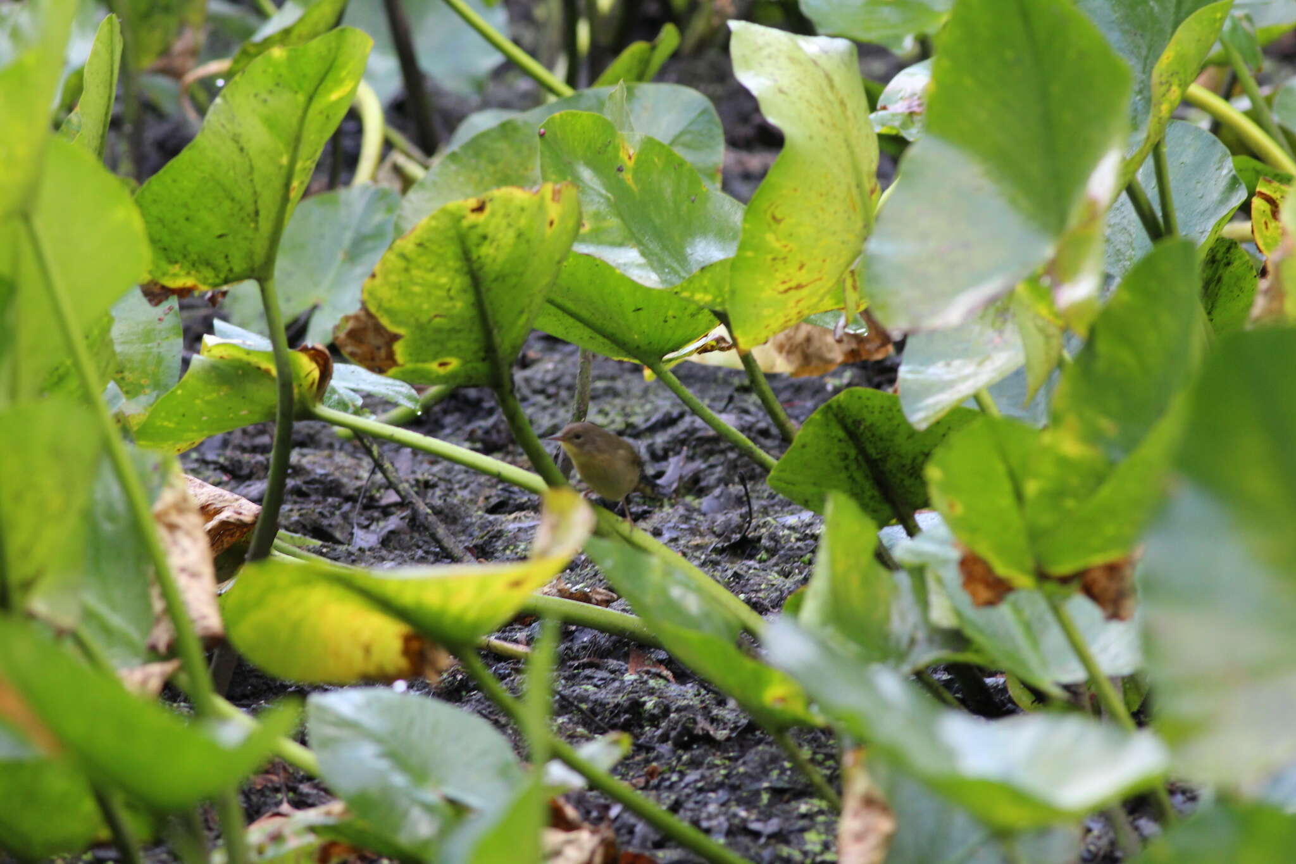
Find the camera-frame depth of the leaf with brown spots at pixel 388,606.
about 1083 millimeters
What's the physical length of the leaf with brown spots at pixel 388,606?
about 239 millimeters
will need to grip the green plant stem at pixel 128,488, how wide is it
about 9 millimeters
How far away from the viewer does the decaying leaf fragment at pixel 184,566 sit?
about 1099 millimeters
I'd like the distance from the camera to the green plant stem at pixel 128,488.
about 1000 millimeters
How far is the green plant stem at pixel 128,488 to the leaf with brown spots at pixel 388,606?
about 178 millimeters
